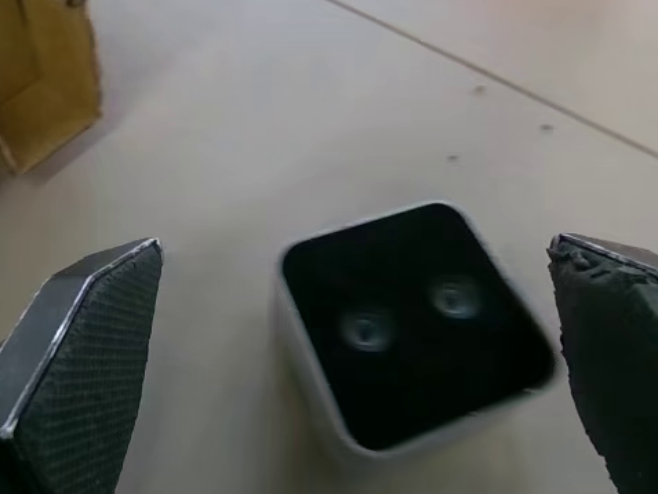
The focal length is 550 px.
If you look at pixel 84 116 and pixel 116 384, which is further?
pixel 84 116

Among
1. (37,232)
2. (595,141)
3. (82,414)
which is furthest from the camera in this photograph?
(595,141)

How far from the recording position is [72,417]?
6.3 centimetres

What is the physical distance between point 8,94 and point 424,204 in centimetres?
10.0

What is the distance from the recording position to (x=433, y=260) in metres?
0.104

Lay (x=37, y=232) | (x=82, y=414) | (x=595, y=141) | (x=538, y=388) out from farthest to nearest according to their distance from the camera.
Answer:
(x=595, y=141), (x=37, y=232), (x=538, y=388), (x=82, y=414)

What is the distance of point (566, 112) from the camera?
0.155 metres

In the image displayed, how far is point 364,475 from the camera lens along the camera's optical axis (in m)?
0.097

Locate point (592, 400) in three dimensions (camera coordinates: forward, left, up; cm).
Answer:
(8.4, -3.9, -2.3)

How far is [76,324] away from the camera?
0.065 metres

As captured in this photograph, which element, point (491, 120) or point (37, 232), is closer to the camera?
point (37, 232)

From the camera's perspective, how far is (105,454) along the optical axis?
0.072m

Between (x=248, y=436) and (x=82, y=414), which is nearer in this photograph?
(x=82, y=414)

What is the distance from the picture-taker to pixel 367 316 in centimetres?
9.6

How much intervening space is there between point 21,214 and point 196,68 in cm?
6.2

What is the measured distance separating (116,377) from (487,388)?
0.057 metres

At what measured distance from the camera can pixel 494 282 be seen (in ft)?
0.337

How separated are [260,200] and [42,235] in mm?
49

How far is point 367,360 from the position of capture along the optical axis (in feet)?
0.299

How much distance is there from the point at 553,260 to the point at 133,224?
0.286 ft

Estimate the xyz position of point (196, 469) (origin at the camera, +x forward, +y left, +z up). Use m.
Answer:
(0.094, 0.023, -0.038)

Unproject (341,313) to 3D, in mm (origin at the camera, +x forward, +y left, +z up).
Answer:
(96, -2, -11)

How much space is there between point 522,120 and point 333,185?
0.060 metres
